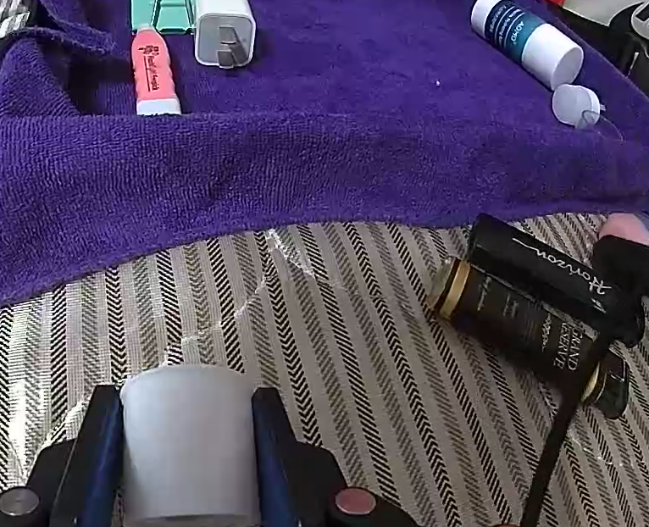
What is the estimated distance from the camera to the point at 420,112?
231mm

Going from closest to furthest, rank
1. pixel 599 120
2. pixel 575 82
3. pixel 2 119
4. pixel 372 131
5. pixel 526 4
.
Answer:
pixel 2 119 → pixel 372 131 → pixel 599 120 → pixel 575 82 → pixel 526 4

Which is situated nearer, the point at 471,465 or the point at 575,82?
the point at 471,465

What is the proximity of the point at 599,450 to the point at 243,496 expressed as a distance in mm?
117

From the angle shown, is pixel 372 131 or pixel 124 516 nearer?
pixel 124 516

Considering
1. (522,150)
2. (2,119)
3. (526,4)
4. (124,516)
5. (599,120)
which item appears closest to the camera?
(124,516)

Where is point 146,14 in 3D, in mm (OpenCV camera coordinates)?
(-82, -125, 227)

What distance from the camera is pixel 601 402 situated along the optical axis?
14.8cm

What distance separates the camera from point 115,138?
0.424 feet

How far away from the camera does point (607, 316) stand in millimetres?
171

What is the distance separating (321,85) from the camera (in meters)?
0.226

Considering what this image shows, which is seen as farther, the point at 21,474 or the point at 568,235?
the point at 568,235

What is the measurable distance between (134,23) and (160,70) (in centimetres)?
6.3

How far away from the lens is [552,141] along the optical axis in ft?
0.594

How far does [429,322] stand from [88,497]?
11.3 centimetres

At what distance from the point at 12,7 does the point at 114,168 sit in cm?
21.8

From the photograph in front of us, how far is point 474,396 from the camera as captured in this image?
0.479 ft

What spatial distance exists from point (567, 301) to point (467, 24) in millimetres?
236

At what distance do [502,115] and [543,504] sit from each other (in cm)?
18.9

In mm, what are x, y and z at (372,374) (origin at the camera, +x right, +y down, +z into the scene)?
(14, 30, 142)

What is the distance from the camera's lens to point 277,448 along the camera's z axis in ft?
0.305

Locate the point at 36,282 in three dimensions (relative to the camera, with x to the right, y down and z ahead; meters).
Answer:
(-0.080, 0.005, 0.130)

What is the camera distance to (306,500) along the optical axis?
8.0 cm
